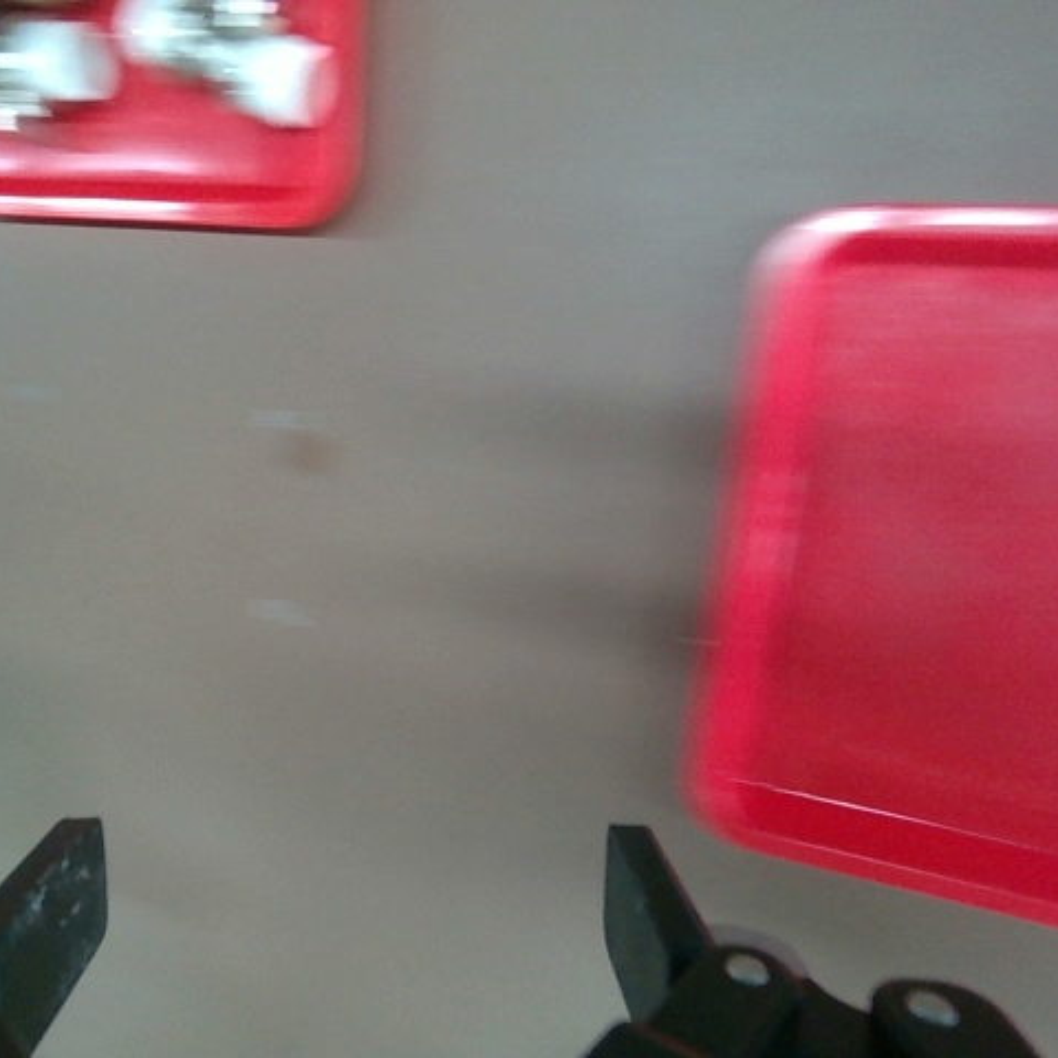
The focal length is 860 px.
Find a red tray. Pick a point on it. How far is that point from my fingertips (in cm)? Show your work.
Where the fingertips would meet: pixel (363, 843), depth ≈ 16.4 cm
Red tray: pixel (907, 726), depth ≈ 45.0 cm
Ahead = object depth - fingertip depth = 45.0 - 16.4 = 28.6 cm
Right of the fingertips ≈ 27.0 cm
Down from the fingertips ≈ 4.3 cm
Distance = √(ahead² + right² + down²) = √(28.6² + 27.0² + 4.3²) = 39.6 cm
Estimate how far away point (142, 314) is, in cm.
56.4
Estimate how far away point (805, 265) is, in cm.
38.7
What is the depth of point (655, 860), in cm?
13.3
